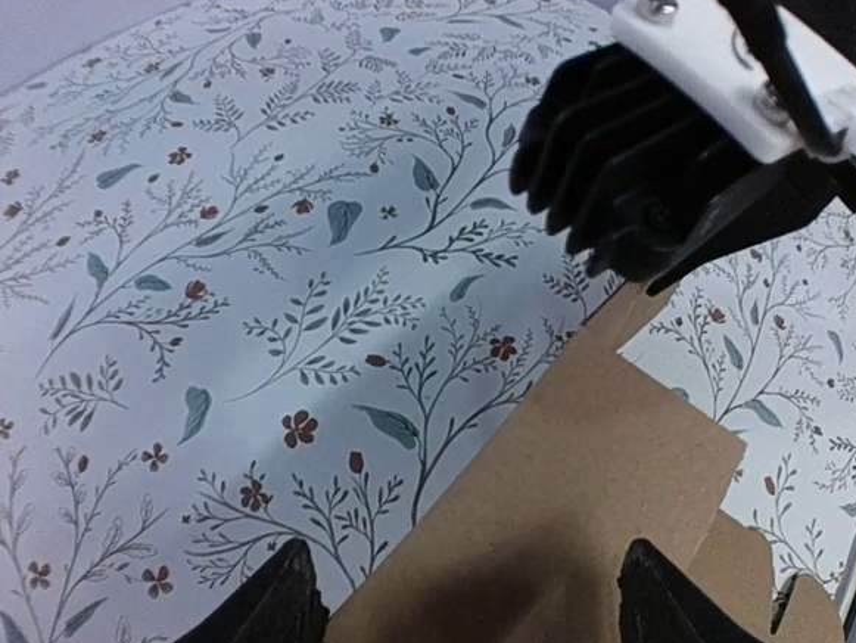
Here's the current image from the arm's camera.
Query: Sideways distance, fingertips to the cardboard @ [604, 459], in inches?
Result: About 1.3in right.
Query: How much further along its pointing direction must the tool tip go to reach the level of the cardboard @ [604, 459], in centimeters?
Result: Looks like 2.7cm.
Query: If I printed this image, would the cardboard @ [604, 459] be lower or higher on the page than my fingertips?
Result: In the image, the cardboard @ [604, 459] appears higher than the fingertips.
